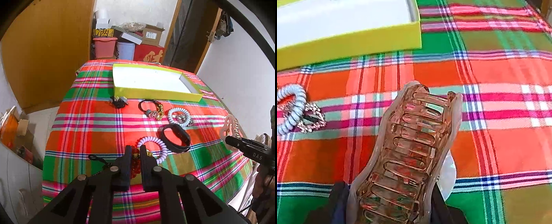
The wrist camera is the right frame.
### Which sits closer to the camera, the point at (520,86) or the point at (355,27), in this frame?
The point at (520,86).

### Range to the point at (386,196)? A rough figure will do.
Around 0.10 meters.

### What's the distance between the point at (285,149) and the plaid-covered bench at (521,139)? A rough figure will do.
Around 0.20 meters.

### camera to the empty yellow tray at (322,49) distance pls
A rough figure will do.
Around 0.23 meters.

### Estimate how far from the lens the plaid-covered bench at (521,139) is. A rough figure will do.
Around 0.18 meters.

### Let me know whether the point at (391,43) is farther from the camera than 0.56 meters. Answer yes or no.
No.

